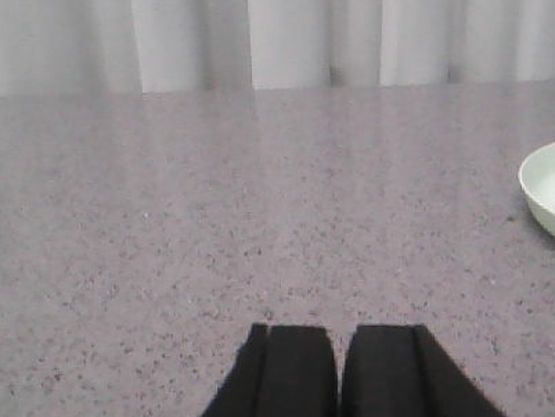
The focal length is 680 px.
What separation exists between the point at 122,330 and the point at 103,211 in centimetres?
14.5

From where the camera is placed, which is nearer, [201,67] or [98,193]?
[98,193]

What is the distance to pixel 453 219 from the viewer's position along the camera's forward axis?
14.73 inches

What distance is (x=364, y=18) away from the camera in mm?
696

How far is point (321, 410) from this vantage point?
0.296 ft

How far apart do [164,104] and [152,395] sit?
0.449 metres

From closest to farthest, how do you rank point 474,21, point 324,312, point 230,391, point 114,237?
point 230,391 → point 324,312 → point 114,237 → point 474,21

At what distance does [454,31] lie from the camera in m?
0.692

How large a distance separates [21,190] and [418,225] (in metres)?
0.266

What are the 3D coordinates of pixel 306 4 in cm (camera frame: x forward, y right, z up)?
(68.1, 2.9, 20.3)

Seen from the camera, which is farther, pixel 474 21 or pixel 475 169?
pixel 474 21

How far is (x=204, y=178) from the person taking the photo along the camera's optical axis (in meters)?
0.469

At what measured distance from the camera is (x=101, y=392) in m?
0.258

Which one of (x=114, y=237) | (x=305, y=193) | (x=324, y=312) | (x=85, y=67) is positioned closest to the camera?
(x=324, y=312)

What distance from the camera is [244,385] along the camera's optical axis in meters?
0.095

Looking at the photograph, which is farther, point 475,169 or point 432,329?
point 475,169

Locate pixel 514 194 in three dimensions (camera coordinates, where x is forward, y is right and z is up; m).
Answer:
(0.401, 0.143, 0.008)

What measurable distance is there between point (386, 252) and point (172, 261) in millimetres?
110

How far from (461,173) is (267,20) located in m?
0.322

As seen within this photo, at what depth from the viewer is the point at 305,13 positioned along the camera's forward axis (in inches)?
26.92

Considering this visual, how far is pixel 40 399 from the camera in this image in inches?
10.14

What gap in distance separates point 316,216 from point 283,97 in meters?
0.297

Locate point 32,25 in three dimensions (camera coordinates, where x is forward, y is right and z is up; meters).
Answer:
(0.723, -0.246, 0.185)
